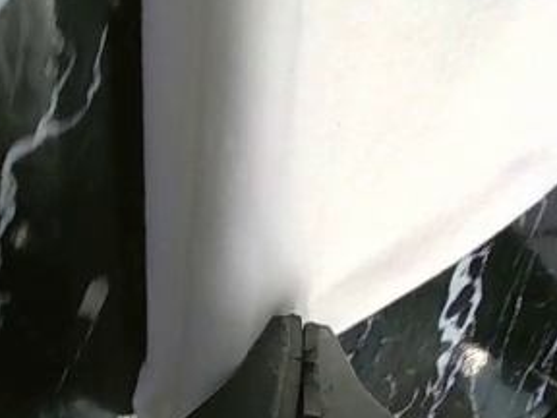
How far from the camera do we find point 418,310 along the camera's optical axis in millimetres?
210

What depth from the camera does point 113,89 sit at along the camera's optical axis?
99mm

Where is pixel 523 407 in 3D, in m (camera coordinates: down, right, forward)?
(0.101, 0.125, 0.375)

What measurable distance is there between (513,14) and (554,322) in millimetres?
212

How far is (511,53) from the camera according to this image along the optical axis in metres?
0.175

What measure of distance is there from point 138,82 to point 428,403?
18.6cm

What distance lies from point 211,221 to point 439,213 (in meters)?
0.086

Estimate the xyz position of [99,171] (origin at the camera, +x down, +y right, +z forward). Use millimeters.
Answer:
(-5, -24, 104)

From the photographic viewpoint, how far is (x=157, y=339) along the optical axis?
12.5 centimetres

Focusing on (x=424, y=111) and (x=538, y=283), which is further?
(x=538, y=283)

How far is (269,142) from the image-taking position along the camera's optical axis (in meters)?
0.115

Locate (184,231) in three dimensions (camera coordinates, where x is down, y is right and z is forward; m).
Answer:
(0.003, -0.014, 0.115)

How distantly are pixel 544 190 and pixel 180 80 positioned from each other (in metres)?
0.158

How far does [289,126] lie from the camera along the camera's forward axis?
0.390 ft

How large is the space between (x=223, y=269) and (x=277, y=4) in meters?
0.041

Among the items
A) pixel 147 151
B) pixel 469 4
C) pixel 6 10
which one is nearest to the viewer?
pixel 6 10

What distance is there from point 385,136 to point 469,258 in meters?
0.082

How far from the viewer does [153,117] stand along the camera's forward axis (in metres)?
0.104

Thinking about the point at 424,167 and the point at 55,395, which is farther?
the point at 424,167

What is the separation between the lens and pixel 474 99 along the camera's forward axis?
0.173 metres

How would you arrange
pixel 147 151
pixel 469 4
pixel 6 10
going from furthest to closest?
pixel 469 4 > pixel 147 151 > pixel 6 10

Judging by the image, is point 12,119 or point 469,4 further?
point 469,4

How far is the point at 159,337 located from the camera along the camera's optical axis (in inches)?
4.90
